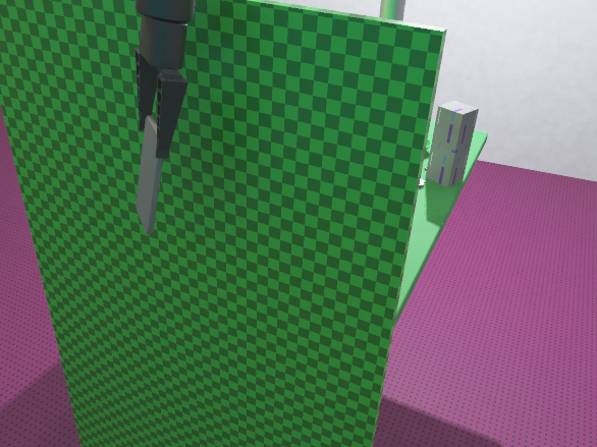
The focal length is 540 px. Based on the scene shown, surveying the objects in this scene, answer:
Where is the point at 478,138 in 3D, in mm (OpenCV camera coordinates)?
(534, -251, 1581)

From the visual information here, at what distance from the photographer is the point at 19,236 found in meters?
2.637

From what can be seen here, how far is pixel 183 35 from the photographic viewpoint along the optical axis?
2.088ft

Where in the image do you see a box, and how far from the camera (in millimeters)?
[450,143], 1251 millimeters

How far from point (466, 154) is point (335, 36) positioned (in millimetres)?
745

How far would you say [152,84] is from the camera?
2.405 ft

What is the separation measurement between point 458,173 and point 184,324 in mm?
734

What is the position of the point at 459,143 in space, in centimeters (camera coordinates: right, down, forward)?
(37.9, -18.9, 124.9)

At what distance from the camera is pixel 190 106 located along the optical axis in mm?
796

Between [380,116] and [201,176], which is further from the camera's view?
[201,176]

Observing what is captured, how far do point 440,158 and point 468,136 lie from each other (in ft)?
0.265

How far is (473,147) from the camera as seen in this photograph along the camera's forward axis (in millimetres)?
1526

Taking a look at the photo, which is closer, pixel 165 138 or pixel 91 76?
pixel 165 138

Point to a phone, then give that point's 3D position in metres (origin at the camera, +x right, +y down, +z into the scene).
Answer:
(149, 177), at (-0.200, -0.062, 0.738)

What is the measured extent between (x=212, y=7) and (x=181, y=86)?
14.1cm

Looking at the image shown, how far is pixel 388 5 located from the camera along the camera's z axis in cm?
87.4

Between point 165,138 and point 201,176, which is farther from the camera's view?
point 201,176

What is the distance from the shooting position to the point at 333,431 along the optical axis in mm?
993

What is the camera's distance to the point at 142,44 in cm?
67.0
